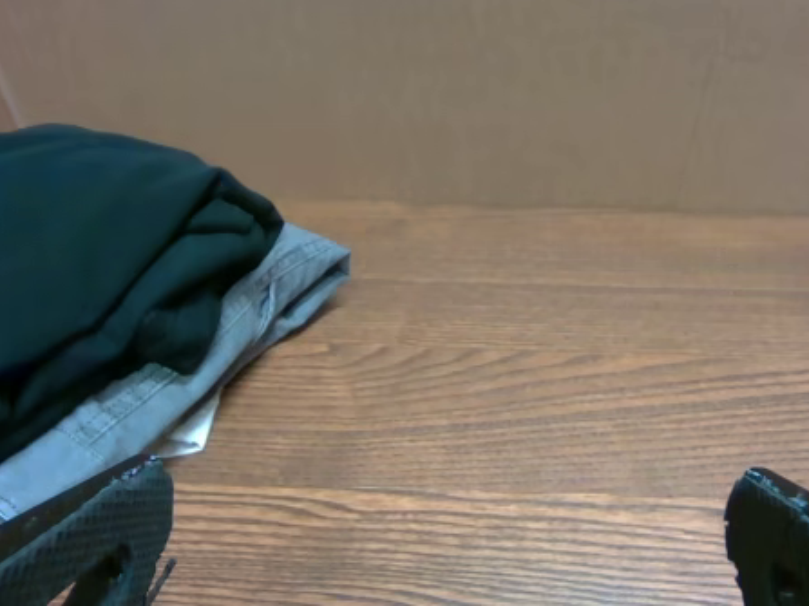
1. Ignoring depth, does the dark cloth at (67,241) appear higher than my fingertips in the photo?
yes
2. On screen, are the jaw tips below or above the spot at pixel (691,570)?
above
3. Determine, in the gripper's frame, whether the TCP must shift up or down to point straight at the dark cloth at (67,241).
down
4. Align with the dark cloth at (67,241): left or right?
left
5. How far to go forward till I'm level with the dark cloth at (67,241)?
approximately 18.1 centimeters
